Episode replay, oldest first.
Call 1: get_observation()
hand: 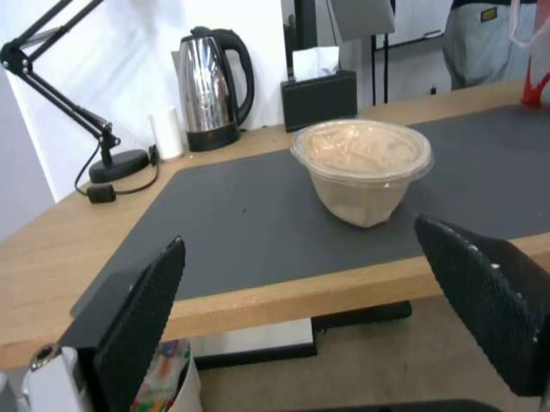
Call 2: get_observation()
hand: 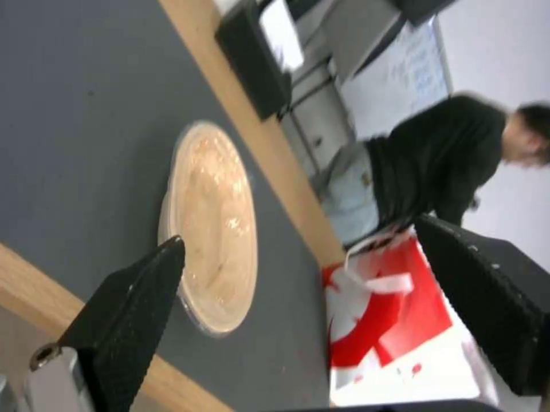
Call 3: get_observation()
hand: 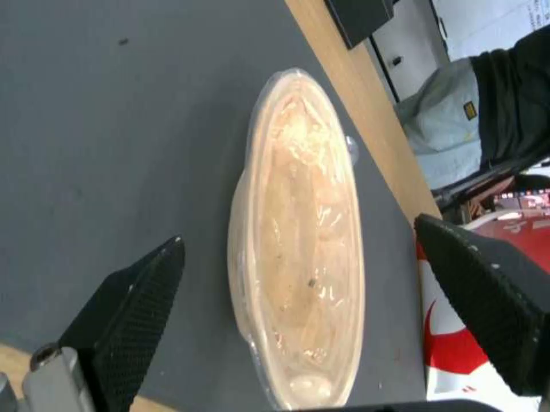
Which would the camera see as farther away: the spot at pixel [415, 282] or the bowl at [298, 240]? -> spot at pixel [415, 282]
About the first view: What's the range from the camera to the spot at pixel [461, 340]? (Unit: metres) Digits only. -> 1.196
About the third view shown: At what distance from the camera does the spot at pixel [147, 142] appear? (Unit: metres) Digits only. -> 0.189
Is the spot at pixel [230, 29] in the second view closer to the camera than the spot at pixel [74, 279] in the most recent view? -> no
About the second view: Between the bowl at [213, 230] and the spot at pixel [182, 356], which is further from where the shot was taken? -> bowl at [213, 230]
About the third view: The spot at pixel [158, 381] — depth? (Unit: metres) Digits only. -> 0.163
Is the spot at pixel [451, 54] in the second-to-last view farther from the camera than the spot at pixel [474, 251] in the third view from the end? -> yes
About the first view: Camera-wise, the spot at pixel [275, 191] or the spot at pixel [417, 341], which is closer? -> spot at pixel [275, 191]
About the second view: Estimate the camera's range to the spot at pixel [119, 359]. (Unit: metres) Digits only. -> 0.073
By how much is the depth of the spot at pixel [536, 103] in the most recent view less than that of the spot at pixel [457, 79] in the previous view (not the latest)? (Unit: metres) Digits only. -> 1.680
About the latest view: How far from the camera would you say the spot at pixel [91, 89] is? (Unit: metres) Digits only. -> 0.169
